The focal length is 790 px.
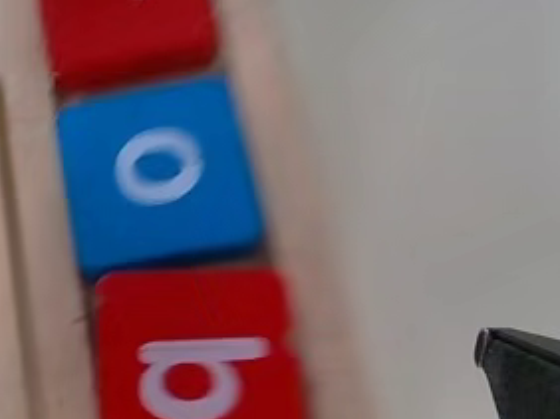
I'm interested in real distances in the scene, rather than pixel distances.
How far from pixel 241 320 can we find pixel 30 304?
0.03m

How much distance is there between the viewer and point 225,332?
0.11 m

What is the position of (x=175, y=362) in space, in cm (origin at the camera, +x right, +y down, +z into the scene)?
(-1.5, 2.1, 10.8)

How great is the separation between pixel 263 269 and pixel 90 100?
4.2 centimetres

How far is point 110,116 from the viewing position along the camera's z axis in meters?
0.13

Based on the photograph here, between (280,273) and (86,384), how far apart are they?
0.03m

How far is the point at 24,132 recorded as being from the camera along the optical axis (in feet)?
0.43

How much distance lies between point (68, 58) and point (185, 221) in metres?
0.04

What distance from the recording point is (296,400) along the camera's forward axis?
0.11m

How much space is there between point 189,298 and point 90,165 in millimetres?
30

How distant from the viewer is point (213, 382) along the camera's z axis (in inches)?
4.24

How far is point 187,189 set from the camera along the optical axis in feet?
0.41

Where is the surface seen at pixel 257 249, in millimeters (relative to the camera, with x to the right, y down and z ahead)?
(-4, 6, 125)

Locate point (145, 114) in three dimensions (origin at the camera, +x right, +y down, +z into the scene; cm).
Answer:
(-2.2, -1.6, 13.0)

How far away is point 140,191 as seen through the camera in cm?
12.5

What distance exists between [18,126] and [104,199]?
0.02 m

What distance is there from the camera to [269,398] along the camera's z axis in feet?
0.35

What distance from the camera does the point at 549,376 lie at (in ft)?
0.30
